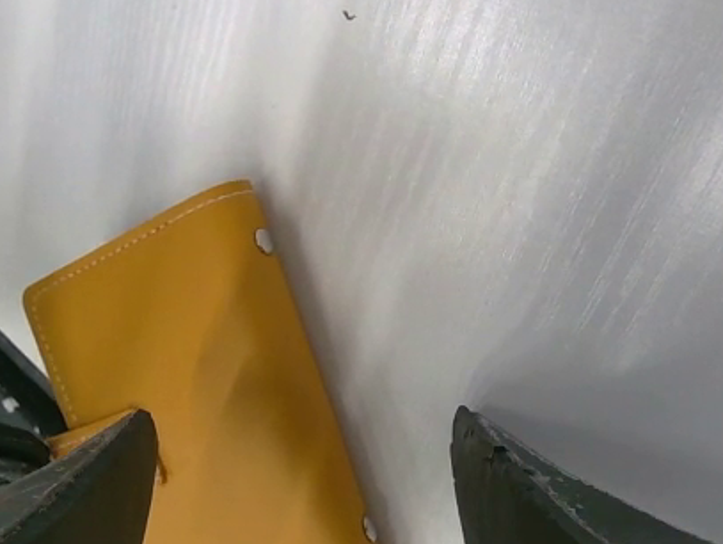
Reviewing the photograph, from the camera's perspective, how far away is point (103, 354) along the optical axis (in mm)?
176

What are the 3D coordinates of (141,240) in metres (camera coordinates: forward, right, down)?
(0.169, -0.054, -0.008)

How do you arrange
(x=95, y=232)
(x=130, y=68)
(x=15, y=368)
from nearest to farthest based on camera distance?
(x=130, y=68)
(x=95, y=232)
(x=15, y=368)

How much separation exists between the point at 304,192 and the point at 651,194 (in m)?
0.08

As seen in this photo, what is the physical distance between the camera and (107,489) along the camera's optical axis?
10.7cm

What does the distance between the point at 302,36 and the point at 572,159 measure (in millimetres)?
69

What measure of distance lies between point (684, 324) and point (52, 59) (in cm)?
19.7

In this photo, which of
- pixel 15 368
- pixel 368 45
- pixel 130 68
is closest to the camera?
pixel 368 45

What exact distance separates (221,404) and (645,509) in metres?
0.09

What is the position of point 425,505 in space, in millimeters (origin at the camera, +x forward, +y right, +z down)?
(160, 15, 55)

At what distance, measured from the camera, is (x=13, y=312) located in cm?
25.9

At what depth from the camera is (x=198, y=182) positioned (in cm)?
18.8

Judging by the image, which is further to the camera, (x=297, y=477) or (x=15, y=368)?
(x=15, y=368)

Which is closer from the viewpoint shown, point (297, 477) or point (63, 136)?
point (297, 477)

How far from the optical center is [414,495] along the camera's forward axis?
0.528 ft

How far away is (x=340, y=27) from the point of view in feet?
0.51

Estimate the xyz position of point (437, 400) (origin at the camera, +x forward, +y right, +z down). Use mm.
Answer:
(154, 17, 29)

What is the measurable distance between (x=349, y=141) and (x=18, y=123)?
0.463 ft

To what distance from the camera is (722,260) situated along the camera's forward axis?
118mm

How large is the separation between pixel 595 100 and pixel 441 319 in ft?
0.17

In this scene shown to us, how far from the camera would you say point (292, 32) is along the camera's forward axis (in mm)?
163

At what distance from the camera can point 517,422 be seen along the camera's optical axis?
143 millimetres

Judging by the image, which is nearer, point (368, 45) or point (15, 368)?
point (368, 45)
